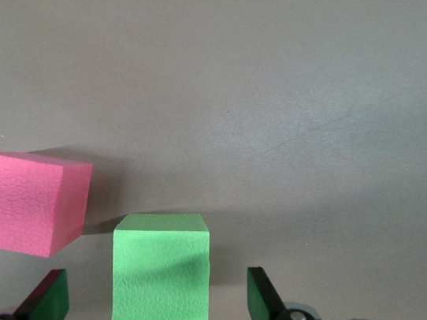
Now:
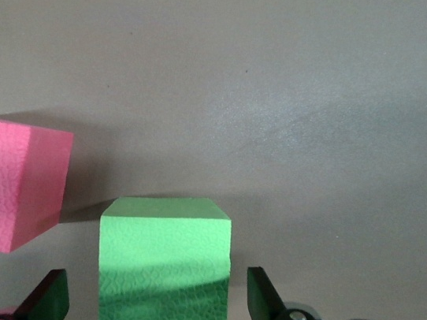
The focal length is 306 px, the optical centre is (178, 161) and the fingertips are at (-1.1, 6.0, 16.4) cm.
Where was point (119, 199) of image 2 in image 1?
[128, 216]
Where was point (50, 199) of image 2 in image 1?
[76, 217]
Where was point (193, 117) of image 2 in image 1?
[186, 149]
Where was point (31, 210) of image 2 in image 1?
[63, 225]
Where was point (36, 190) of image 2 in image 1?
[66, 210]
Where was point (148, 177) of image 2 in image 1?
[151, 197]
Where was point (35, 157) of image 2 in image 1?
[66, 186]
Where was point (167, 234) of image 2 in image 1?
[162, 243]
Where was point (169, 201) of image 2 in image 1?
[167, 216]
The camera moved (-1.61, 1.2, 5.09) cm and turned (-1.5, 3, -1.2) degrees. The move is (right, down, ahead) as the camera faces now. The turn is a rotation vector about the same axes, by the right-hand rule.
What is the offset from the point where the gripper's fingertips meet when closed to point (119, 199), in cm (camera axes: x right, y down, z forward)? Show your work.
Match in image 1: (128, 216)
Lens distortion: small
With the camera's turn undone = (128, 216) rotated by (1.5, -3, 1.2) degrees = (111, 207)
Disparity in x = 111 - 119 = -8 px, too small to triangulate
Depth by eye: about 18.9 cm
Right of the camera = (x - centre x) * depth / focal length = (119 - 178) * 18.9 / 306 = -3.6 cm
Down from the camera = (y - centre y) * depth / focal length = (199 - 161) * 18.9 / 306 = 2.3 cm
From the fingertips = (right, down, depth) - fingertips = (-3.6, 2.3, 18.9) - (-1.1, 6.0, 16.4) = (-2.5, -3.7, 2.5) cm
Is that point where the fingertips would close? no
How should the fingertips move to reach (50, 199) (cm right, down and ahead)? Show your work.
Match in image 1: (76, 217)
Lens distortion: small
With the camera's turn undone = (76, 217) rotated by (1.5, -3, 1.2) degrees = (57, 207)
Disparity in y = 207 - 199 = 8 px, too small to triangulate
Depth by eye: about 17.8 cm
Right of the camera = (x - centre x) * depth / focal length = (50 - 178) * 17.8 / 306 = -7.4 cm
Down from the camera = (y - centre y) * depth / focal length = (199 - 161) * 17.8 / 306 = 2.2 cm
From the fingertips = (right, down, depth) - fingertips = (-7.4, 2.2, 17.8) - (-1.1, 6.0, 16.4) = (-6.3, -3.8, 1.4) cm
Is that point where the fingertips would close? no
